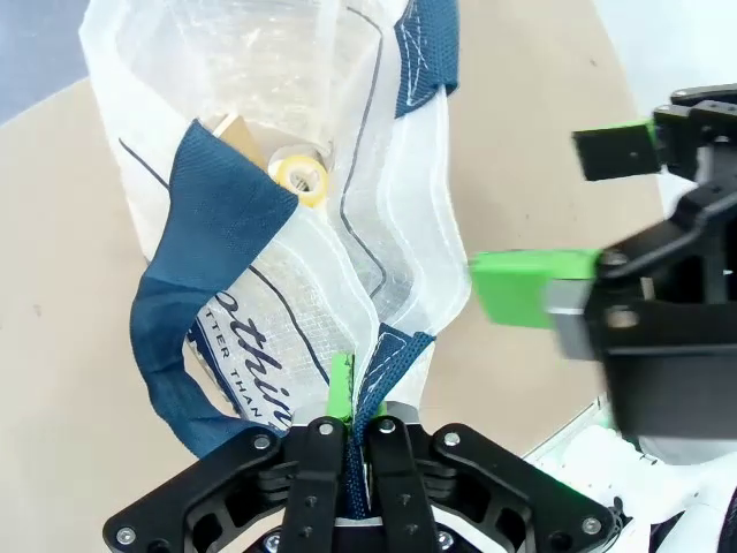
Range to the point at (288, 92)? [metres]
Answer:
0.359 metres
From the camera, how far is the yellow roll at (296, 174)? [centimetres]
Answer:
37.2 centimetres
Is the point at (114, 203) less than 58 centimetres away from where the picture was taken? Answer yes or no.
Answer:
Yes
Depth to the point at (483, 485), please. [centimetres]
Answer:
9.1 centimetres
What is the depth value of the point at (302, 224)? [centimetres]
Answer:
12.4 centimetres
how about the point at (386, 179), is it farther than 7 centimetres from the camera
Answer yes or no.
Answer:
Yes
